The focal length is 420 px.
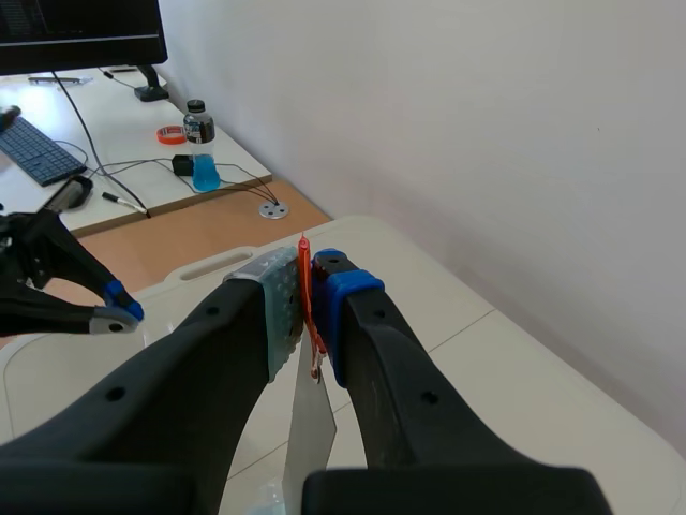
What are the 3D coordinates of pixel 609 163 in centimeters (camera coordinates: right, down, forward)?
(32.0, -11.3, 51.1)

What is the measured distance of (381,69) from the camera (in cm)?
75.0

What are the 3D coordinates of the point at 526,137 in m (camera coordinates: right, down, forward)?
(0.248, -0.164, 0.584)

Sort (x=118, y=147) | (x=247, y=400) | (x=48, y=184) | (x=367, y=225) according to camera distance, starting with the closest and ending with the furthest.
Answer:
(x=247, y=400) → (x=367, y=225) → (x=48, y=184) → (x=118, y=147)

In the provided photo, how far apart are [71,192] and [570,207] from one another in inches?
22.51

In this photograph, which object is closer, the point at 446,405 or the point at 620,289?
the point at 446,405

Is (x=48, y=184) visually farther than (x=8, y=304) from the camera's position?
Yes

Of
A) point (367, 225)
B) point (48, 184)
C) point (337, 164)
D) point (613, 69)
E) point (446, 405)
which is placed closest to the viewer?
point (446, 405)

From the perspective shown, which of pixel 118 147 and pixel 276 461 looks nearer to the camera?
pixel 276 461

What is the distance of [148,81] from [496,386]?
1582 mm

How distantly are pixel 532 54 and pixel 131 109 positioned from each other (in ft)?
4.39

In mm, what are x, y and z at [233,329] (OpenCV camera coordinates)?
(-24, 16, 88)

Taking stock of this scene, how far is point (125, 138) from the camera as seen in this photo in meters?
1.26

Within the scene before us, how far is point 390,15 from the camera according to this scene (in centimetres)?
69.3

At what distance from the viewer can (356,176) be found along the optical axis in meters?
0.92

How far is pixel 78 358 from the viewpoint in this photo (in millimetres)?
450

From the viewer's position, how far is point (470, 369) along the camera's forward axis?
48.7cm

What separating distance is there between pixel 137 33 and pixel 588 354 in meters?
1.41

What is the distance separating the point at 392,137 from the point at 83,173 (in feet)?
2.76

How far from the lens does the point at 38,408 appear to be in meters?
0.41

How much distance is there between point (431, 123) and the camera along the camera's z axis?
708 mm

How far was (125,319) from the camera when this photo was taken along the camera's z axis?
0.27 meters

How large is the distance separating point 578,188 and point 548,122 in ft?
0.31
